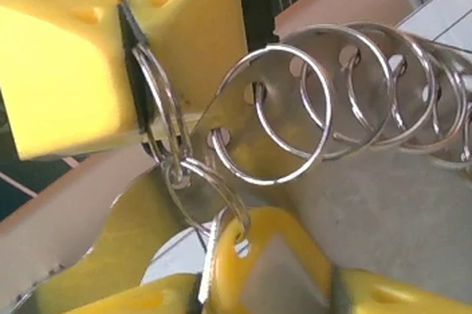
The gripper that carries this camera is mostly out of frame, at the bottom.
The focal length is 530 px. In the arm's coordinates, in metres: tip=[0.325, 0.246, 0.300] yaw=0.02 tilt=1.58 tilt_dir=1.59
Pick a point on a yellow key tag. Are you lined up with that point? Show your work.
Yellow key tag: at (271, 278)
Spot straight below the gripper: (268, 299)
Gap right in the image ≈ 0.004 m
Gap up in the image ≈ -0.004 m
Image right, in the arm's axes = (cos(yaw), sin(yaw)) = (cos(0.02), sin(0.02)) = (1.000, 0.020)
Image up, in the arm's axes = (-sin(yaw), cos(yaw)) = (-0.020, 1.000)
Move = gap right · image right + gap up · image up = 0.004 · (1.000, 0.020) + (-0.004) · (-0.020, 1.000) = (0.004, -0.004) m
Target = tip + move = (0.325, 0.246) + (0.004, -0.004) = (0.329, 0.242) m
Distance to move = √(0.004² + (-0.004)²) = 0.006 m
Lined up (within 0.02 m)? 0.006 < 0.02, so yes
